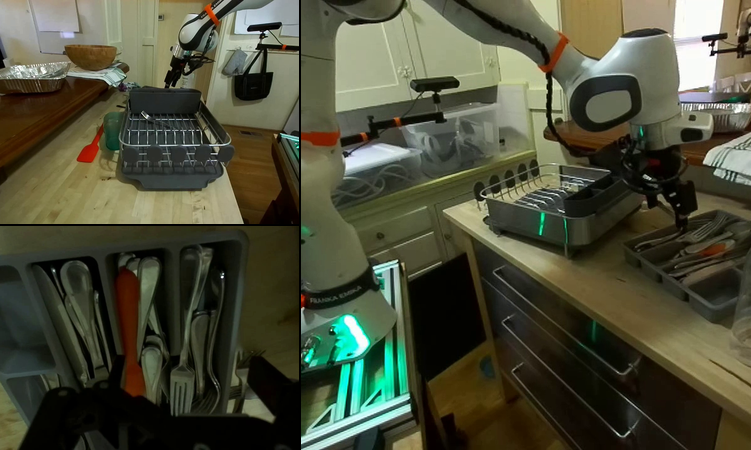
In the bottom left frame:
Which one is closer up, the cutlery tray seen at x=175, y=288 or the fork seen at x=181, y=375?

Comparing how far the cutlery tray seen at x=175, y=288 and the fork seen at x=181, y=375 are from the camera, the nearer is the cutlery tray.

From the camera, how far is point x=85, y=367 (cm)?

From the viewpoint of this photo, point x=85, y=367 is 25.6 cm away.

Which sits further from the lens, point x=19, y=255 or point x=146, y=289?

In this photo, of point x=146, y=289 and point x=19, y=255, the more distant one is point x=146, y=289.

Which has the larger depth value, point x=228, y=306 or point x=246, y=314?

In terms of distance to the camera, between point x=228, y=306 and point x=246, y=314 the larger belongs to point x=246, y=314.

What's the camera depth reading for point x=118, y=323 (cm)?

The depth at point x=118, y=323 is 22.3 cm.

